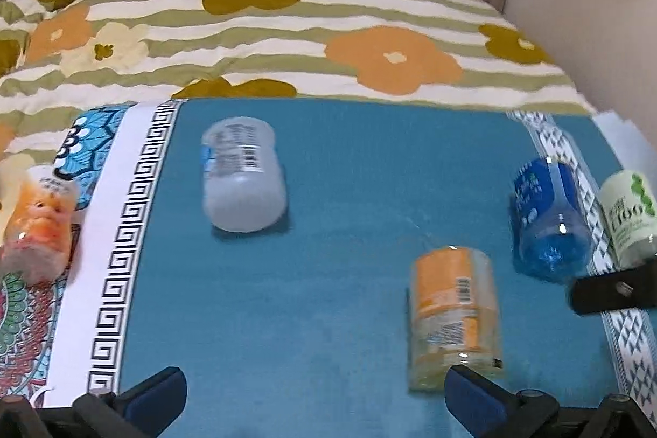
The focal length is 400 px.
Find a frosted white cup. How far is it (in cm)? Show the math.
Pixel: (243, 185)
Opposite edges: (202, 175), (283, 174)
Size in pixels = sqrt((283 - 202)^2 + (175 - 174)^2) = 81 px
Real size ≈ 5.8 cm
Depth = focal length * real size / size in pixels = 400 * 5.8 / 81 = 28.6 cm
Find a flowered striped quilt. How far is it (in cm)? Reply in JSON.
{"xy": [270, 41], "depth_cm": 76.1}
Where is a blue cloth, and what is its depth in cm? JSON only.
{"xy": [333, 293], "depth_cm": 29.1}
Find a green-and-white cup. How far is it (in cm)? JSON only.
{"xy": [634, 218], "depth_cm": 28.3}
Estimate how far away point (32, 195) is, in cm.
25.3
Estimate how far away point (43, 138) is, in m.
0.630
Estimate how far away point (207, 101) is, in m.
0.394
